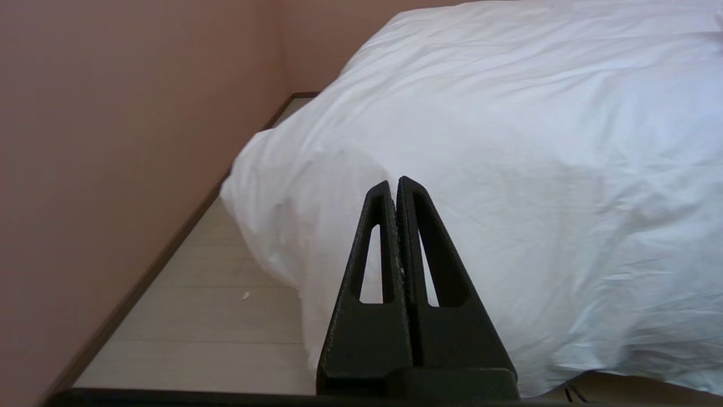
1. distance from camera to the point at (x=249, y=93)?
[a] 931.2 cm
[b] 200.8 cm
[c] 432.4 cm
b
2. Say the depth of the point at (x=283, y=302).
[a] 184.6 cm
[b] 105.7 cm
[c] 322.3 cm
b
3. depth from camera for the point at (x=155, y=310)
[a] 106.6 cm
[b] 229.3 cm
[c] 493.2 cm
a
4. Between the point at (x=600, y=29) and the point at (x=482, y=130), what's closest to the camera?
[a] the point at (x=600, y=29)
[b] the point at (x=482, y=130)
b
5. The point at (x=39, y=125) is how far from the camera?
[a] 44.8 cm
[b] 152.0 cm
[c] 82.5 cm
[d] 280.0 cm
c
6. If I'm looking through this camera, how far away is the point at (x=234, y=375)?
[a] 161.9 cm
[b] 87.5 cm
b
